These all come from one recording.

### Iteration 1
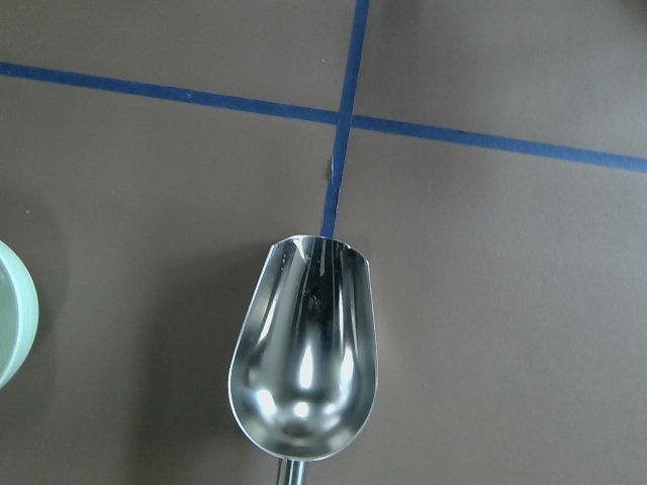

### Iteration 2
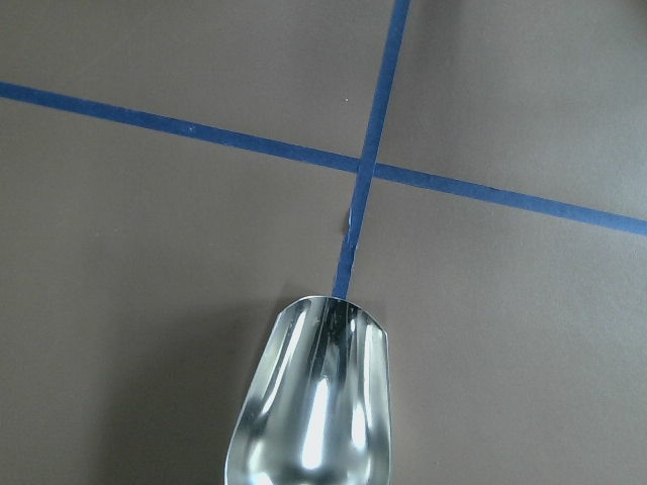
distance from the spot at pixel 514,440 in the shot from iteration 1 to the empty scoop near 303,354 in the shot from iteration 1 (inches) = 6.7

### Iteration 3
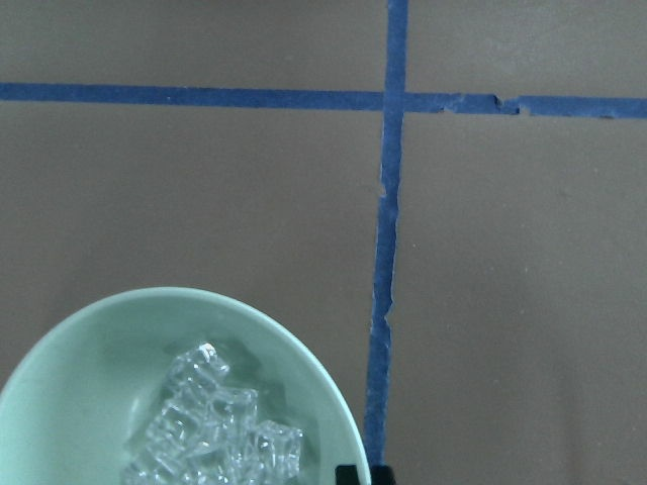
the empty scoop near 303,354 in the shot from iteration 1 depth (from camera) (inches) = 12.5
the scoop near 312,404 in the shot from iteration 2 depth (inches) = 11.3
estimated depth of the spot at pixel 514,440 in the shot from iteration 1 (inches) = 13.5
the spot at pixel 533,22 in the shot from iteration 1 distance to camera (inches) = 13.8
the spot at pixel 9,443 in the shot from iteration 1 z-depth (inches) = 13.7
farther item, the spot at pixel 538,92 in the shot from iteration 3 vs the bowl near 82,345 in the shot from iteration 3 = spot at pixel 538,92 in the shot from iteration 3
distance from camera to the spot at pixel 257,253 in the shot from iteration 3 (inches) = 8.9
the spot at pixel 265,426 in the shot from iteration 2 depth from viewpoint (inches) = 11.0
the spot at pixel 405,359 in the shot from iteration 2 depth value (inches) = 12.4
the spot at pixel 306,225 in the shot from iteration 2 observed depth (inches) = 12.2
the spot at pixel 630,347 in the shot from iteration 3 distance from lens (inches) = 8.0
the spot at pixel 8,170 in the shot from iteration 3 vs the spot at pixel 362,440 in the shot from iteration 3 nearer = spot at pixel 362,440 in the shot from iteration 3
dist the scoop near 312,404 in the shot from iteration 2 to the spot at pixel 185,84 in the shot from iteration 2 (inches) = 8.7
